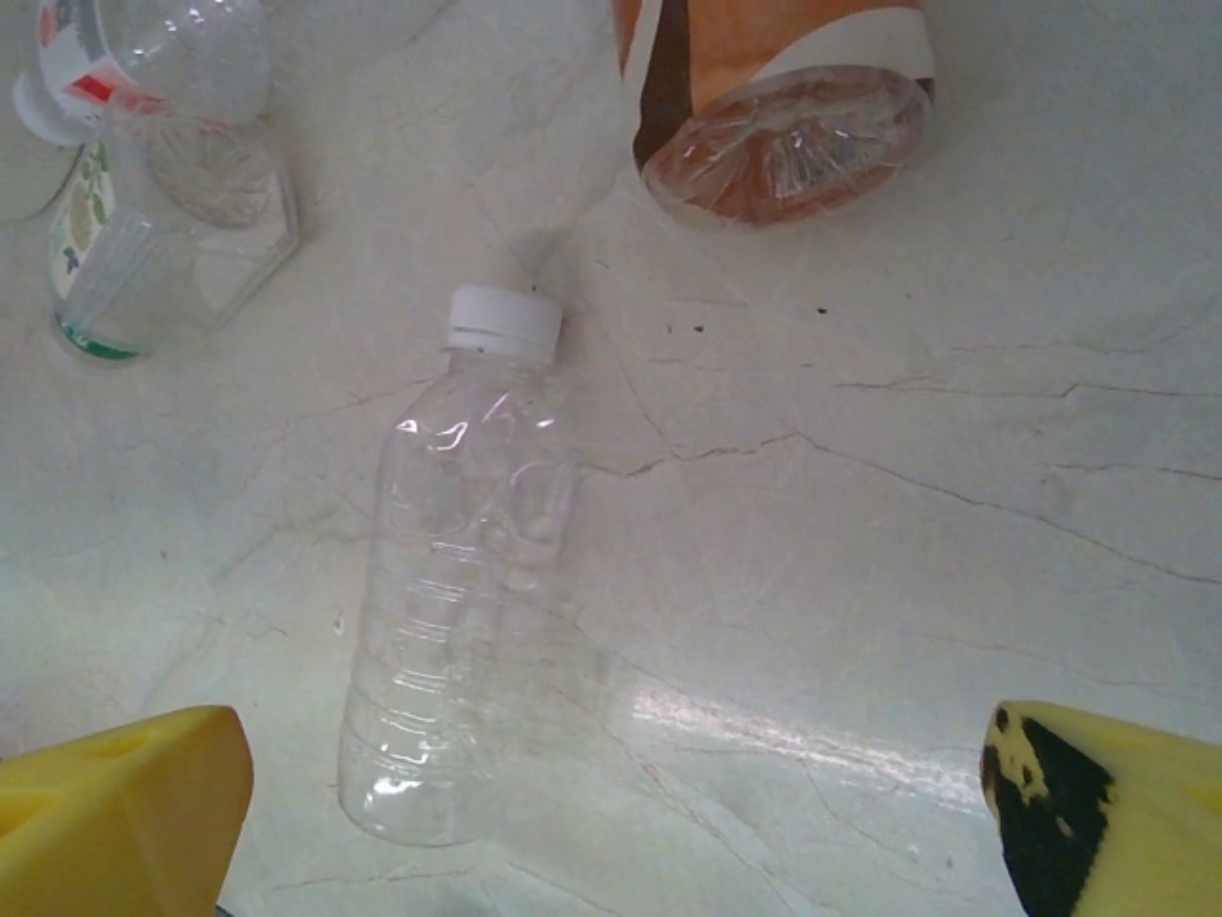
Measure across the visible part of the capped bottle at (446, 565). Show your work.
True span ≈ 5.9 cm
Edges: (370, 555), (553, 581)
Span in pixels = √((553 − 370)² + (581 − 555)²) = 185 px
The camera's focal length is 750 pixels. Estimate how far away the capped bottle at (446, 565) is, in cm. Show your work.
Depth = focal length × true span / span in pixels = 750 × 5.9 / 185 = 23.9 cm
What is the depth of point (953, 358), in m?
0.170
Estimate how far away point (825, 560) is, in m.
0.190
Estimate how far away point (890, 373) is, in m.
0.178
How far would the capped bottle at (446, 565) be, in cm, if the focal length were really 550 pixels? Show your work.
Depth = focal length × true span / span in pixels = 550 × 5.9 / 185 = 17.5 cm
